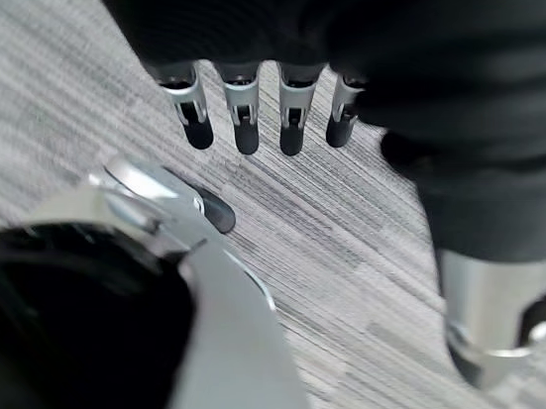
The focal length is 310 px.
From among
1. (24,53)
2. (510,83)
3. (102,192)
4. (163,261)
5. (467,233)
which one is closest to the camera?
(510,83)

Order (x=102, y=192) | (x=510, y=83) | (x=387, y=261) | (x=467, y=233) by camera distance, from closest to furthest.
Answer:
(x=510, y=83) → (x=467, y=233) → (x=102, y=192) → (x=387, y=261)

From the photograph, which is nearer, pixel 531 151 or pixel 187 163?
pixel 531 151

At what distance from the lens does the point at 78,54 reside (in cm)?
52.4

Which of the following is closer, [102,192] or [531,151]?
[531,151]

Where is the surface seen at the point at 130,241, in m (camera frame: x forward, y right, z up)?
(0.171, -0.077, -0.020)

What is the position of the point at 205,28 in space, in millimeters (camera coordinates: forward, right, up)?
(68, -14, 37)

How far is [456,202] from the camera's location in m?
0.064

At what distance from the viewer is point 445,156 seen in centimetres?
6.0

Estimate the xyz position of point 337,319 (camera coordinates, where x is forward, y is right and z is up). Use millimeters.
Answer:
(675, 143, -258)

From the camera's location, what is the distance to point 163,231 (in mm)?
207

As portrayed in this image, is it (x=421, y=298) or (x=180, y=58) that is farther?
(x=421, y=298)

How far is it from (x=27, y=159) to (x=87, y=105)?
0.131 meters

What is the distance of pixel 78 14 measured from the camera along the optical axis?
525 millimetres

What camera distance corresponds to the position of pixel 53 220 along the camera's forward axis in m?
0.176

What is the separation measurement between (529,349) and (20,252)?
18.8cm

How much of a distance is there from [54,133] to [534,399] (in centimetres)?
126.0

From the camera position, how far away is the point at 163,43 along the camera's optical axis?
0.076 meters

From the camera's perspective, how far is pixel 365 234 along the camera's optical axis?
66.8cm

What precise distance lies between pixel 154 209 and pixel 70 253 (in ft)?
0.311

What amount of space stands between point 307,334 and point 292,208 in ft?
0.927

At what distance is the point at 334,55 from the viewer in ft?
0.201

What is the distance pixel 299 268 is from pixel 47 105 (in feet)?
1.733
